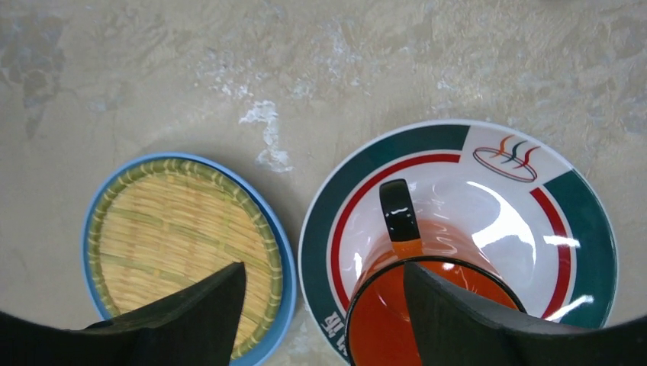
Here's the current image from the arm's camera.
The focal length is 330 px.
(1) Check whether the end effector's approach axis comes within 4.3 centimetres of the mug at (425, 242).
Solution: nope
(2) What's the straight-line gap from fingertip to the yellow woven plate at (178, 224)?
Solution: approx. 18.2 centimetres
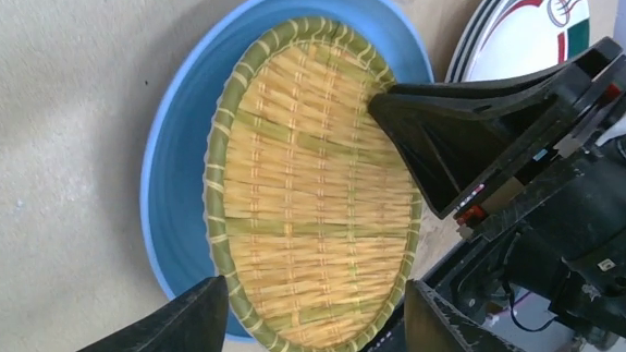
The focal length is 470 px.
(3) What's the straight-line gap from fingertip to the yellow woven plate at (310, 195)?
Solution: approx. 11.8 centimetres
